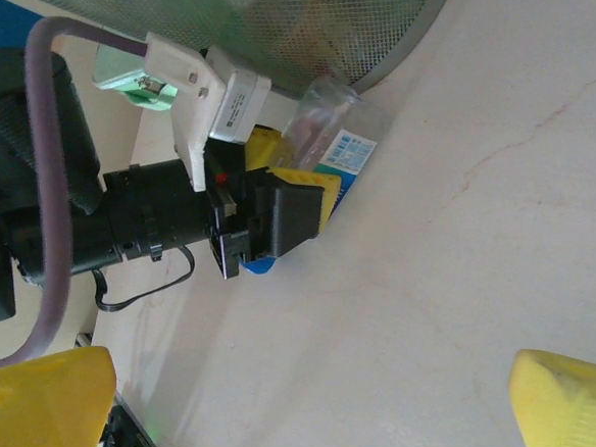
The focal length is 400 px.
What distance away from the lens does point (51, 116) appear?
0.147 metres

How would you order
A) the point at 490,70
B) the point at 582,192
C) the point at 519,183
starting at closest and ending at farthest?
1. the point at 582,192
2. the point at 519,183
3. the point at 490,70

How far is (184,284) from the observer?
47.3 centimetres

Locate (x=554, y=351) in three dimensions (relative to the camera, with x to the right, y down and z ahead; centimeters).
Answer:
(13.2, 6.6, 20.1)

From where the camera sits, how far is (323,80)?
288mm

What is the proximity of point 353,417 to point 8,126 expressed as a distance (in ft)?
0.867

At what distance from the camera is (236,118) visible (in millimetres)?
216

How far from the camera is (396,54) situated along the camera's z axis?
28.7 centimetres

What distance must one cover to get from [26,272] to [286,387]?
0.686 feet

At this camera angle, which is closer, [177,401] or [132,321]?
[177,401]

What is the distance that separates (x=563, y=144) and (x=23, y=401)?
24.9 cm

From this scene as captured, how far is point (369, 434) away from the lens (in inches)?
10.60

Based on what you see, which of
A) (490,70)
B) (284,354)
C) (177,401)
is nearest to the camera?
(490,70)

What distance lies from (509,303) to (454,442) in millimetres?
88

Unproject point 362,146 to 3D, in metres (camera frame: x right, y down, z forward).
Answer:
(0.047, -0.055, 0.287)

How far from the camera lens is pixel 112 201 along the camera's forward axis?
22.9 cm

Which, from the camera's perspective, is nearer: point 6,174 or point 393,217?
point 6,174

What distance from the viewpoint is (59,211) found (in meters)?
0.138

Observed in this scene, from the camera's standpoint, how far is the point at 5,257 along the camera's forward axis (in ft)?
0.705

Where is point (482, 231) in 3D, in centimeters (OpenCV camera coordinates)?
(11.0, 0.5, 23.6)

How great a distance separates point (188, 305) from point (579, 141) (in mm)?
396

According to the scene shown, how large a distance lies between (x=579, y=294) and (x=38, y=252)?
280 millimetres
